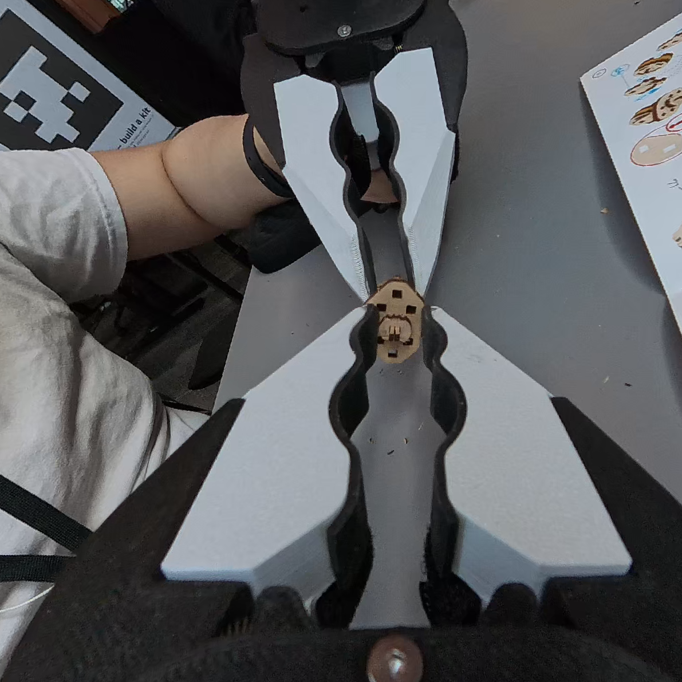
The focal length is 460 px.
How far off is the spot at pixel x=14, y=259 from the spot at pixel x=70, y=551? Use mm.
224 mm
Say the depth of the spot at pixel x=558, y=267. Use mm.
174 mm
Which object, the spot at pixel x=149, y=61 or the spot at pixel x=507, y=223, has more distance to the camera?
the spot at pixel x=149, y=61
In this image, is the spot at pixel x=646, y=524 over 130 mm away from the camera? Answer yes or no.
no
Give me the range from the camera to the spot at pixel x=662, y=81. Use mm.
175 mm
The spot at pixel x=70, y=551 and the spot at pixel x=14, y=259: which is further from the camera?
the spot at pixel x=14, y=259
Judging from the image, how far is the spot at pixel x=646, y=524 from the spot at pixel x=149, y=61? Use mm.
1425 mm
